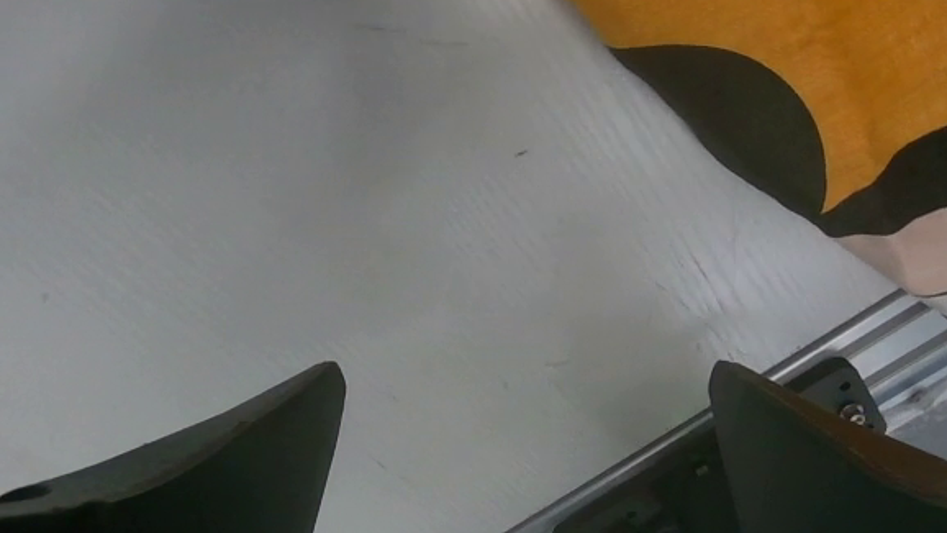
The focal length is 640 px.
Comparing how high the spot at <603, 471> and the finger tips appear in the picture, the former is lower.
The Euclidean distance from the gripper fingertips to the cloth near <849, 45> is 17.6 cm.
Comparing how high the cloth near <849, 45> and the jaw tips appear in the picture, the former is higher.
